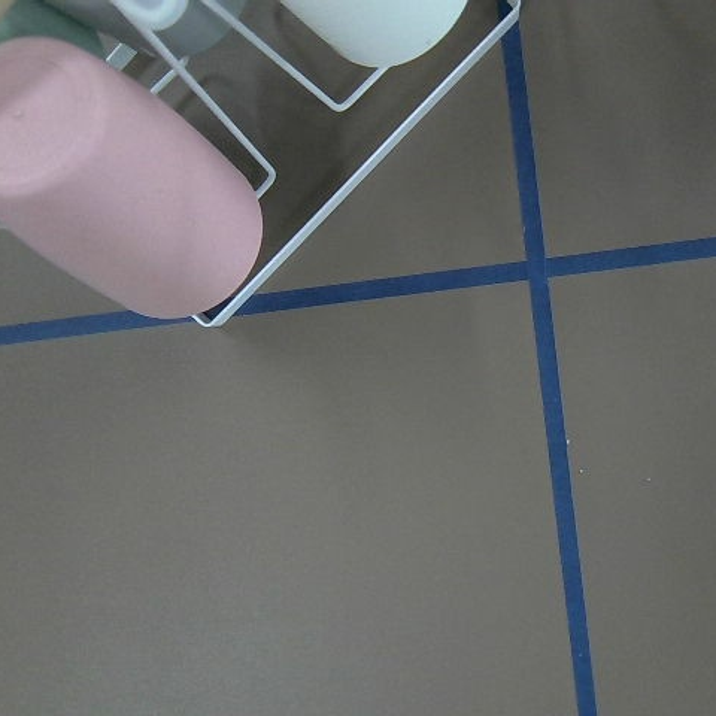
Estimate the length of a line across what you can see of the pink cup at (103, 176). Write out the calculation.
Real size ≈ 6.8 cm
Edge pixels: (53, 264), (151, 93)
Size in the image = √((151 − 53)² + (264 − 93)²) = 197 px
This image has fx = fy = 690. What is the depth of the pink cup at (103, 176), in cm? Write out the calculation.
Depth = focal length × real size / size in the image = 690 × 6.8 / 197 = 23.8 cm
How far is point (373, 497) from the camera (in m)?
0.366
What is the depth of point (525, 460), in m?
0.361
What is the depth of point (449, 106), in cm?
35.3
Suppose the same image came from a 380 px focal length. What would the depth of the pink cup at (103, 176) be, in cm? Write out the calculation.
Depth = focal length × real size / size in the image = 380 × 6.8 / 197 = 13.1 cm
